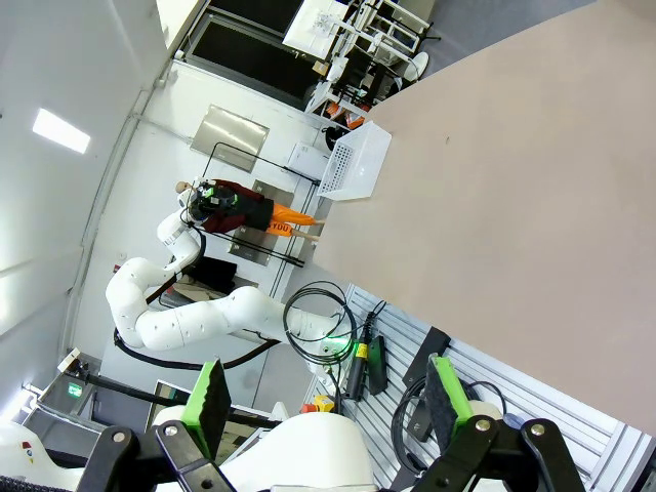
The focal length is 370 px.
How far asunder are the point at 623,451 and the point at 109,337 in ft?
15.938

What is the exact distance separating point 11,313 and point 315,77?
4277 millimetres

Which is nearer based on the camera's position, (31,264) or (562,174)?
(562,174)

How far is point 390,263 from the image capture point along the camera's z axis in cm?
78.2

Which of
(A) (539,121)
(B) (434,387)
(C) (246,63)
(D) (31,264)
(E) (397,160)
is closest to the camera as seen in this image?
(B) (434,387)

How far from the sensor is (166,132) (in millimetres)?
3976

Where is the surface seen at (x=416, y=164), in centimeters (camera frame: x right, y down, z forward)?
(20.1, -21.6, 81.6)

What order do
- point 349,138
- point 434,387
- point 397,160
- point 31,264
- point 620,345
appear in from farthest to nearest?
point 31,264, point 349,138, point 397,160, point 620,345, point 434,387

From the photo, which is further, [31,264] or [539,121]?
[31,264]

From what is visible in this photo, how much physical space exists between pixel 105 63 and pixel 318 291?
2764 millimetres

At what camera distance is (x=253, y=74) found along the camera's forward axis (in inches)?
165.73

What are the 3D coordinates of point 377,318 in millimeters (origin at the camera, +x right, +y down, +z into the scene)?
(136, 165, 1022)

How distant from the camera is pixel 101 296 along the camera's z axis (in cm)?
393.9

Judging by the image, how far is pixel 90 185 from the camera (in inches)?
126.39

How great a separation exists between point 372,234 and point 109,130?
3.450m

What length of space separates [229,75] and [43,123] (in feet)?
8.993

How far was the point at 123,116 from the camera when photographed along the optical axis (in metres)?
3.343

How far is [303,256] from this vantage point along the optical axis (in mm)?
4303

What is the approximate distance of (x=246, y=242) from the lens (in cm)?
426.3

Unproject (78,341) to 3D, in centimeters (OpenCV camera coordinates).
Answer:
(-317.0, 104.6, 388.0)

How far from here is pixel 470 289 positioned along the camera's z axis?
0.527 metres

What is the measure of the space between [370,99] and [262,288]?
2495 millimetres

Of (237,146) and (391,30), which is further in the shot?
(237,146)
